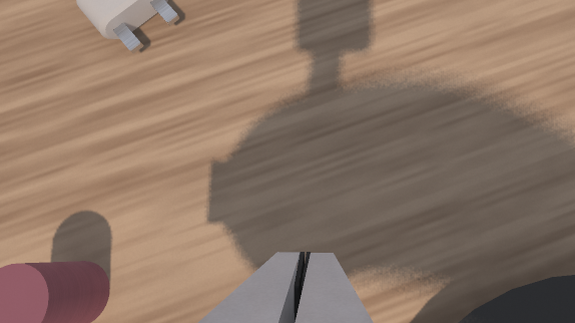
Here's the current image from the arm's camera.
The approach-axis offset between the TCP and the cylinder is 0.7 cm.
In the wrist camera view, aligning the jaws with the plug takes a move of 9.1 cm to the left and 8.5 cm up.
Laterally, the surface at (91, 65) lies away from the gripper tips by 11.4 cm to the left.
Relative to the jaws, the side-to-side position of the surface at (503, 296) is 7.0 cm to the right.
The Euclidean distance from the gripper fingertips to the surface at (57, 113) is 15.2 cm.
